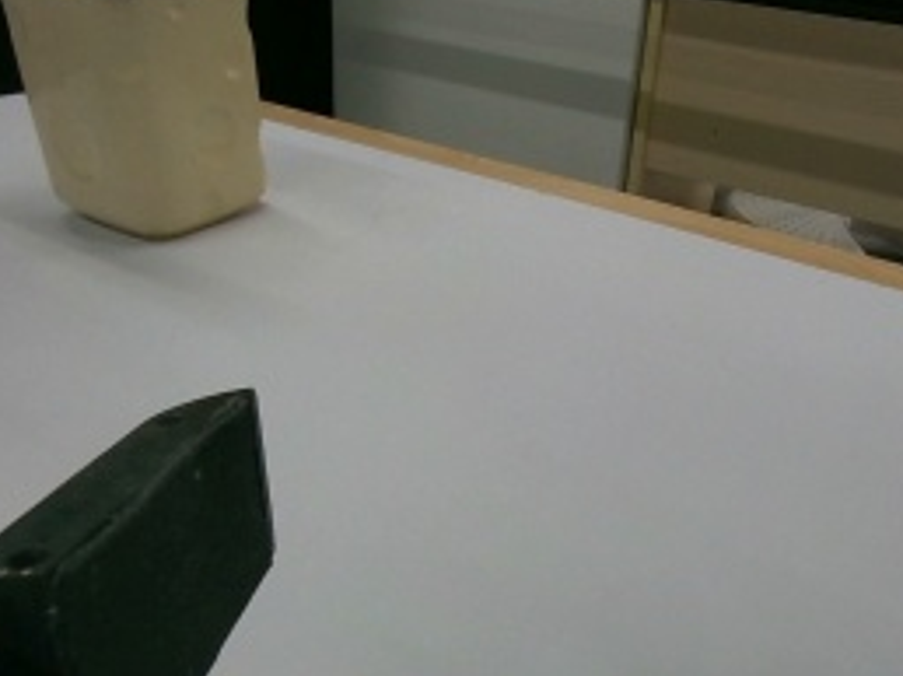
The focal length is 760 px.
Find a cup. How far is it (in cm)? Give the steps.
Position in the image: (141, 99)
Edges: (32, 114), (254, 65)
Apparent size = sqrt((254 - 32)^2 + (114 - 65)^2) = 227 px
Physical size ≈ 10.2 cm
Distance from the camera = focal length * physical size / apparent size = 760 * 10.2 / 227 = 34.1 cm
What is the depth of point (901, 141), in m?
1.299
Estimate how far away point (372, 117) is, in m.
1.769
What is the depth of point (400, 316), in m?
0.320
